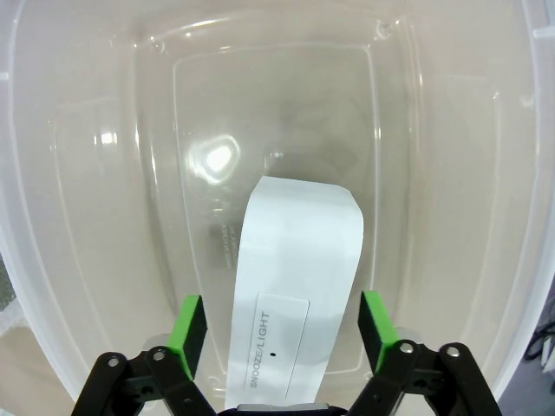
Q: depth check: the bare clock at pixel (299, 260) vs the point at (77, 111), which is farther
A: That would be the point at (77, 111).
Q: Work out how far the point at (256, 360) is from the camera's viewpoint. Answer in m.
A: It's about 0.135 m away.
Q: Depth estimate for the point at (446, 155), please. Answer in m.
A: Looks like 0.154 m.
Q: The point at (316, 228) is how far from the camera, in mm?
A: I'd estimate 117 mm.
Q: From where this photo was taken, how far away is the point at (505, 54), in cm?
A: Roughly 8.7 cm from the viewpoint.
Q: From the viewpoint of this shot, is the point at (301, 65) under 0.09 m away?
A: No
